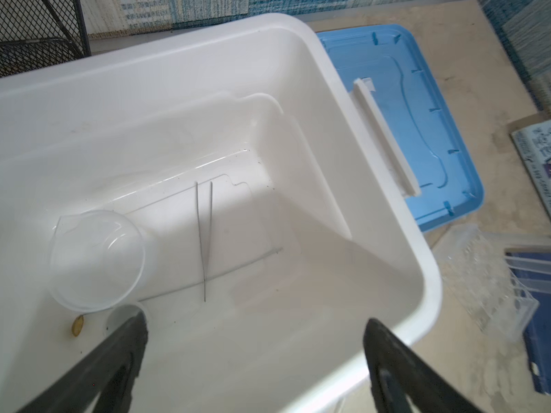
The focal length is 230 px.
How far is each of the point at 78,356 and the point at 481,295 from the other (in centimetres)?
54.6

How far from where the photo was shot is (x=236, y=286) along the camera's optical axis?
295 millimetres

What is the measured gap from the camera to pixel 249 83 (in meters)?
0.208

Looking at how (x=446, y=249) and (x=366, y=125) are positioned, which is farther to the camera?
(x=446, y=249)

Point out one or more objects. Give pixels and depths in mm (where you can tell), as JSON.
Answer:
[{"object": "clear beaker", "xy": [96, 259]}, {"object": "clear tube rack", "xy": [480, 279]}, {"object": "small white dish", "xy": [123, 314]}, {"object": "open white bin", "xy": [152, 53], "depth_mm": 146}, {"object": "metal tweezers", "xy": [203, 239], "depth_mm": 292}]

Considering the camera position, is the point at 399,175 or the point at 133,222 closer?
the point at 399,175

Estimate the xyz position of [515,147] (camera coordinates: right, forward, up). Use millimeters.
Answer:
(441, 470, 103)

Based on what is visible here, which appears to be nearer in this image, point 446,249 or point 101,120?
point 101,120

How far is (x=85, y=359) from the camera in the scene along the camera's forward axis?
67 millimetres

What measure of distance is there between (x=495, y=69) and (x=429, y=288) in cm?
56.9

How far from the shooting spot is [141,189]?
0.284 meters

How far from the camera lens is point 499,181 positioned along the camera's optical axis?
1.457 ft

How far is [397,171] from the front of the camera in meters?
0.178

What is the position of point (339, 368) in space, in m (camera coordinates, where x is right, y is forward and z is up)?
(0.037, 0.142, -0.088)

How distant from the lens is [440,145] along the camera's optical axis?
418mm

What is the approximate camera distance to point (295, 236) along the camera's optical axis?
12.83 inches

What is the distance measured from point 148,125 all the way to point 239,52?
98 millimetres

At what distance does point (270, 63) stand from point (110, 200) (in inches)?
9.60
